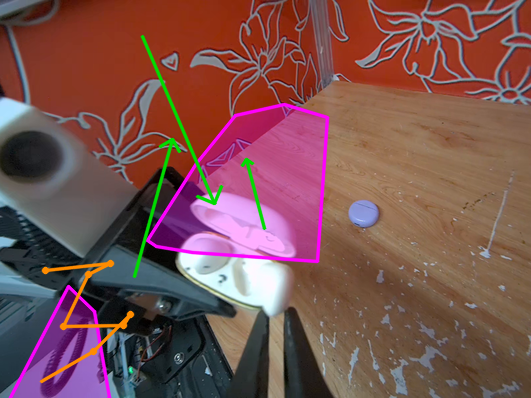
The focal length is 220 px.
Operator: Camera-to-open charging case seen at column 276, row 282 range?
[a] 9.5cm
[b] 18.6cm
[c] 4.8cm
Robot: [a]
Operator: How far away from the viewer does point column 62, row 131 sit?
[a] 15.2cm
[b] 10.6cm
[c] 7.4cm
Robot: [b]
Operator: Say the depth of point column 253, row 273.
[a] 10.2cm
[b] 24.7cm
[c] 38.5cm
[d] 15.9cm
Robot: [a]
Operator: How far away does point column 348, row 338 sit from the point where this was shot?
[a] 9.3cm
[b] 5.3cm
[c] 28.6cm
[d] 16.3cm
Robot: [c]
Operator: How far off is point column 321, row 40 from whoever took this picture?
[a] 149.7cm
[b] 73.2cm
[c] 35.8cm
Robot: [b]
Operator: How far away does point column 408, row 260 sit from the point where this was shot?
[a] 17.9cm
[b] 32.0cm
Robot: [b]
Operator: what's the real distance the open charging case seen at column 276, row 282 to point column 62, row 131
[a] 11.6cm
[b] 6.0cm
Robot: [a]
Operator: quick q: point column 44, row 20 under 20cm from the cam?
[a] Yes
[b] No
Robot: [b]
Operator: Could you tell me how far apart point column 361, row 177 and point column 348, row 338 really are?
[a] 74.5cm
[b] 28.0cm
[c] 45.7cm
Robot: [b]
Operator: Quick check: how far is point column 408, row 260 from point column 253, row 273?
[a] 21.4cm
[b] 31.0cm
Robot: [b]
